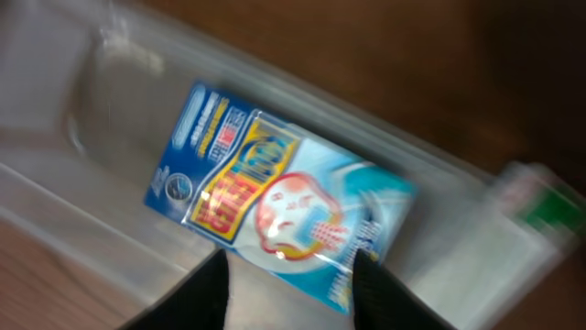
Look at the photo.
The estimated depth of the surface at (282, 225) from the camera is 21.2 centimeters.
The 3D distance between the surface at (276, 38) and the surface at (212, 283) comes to 21.3 centimeters.
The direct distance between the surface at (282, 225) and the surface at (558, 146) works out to 21.3 centimeters.
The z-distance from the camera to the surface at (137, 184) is 26.1 centimeters.
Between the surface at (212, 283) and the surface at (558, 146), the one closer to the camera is the surface at (212, 283).
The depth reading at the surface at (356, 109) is 23.5 centimeters.
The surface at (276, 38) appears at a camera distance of 24.2 centimeters.
